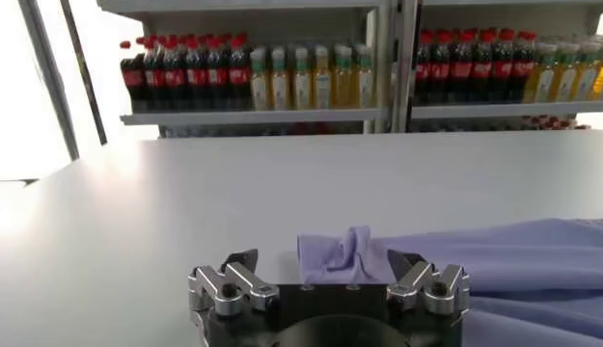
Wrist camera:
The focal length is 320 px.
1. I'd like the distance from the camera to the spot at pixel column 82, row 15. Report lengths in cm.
The camera is 151.6 centimetres from the spot at pixel column 82, row 15.
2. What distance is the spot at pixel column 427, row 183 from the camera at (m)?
Approximately 0.409 metres.
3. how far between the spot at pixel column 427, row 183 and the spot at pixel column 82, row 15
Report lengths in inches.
It comes to 71.0 inches.
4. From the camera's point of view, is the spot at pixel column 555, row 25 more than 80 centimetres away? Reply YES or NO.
YES
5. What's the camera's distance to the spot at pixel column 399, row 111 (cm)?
The camera is 100.2 centimetres from the spot at pixel column 399, row 111.
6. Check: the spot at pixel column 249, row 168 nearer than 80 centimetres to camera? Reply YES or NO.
YES
